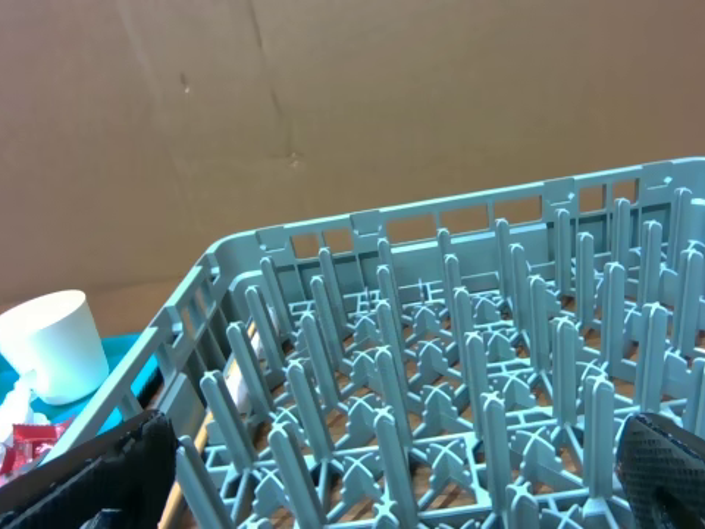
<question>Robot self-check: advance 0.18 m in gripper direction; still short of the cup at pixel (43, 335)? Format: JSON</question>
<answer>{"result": true}</answer>
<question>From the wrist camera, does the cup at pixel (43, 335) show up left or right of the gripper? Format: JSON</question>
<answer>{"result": "left"}</answer>
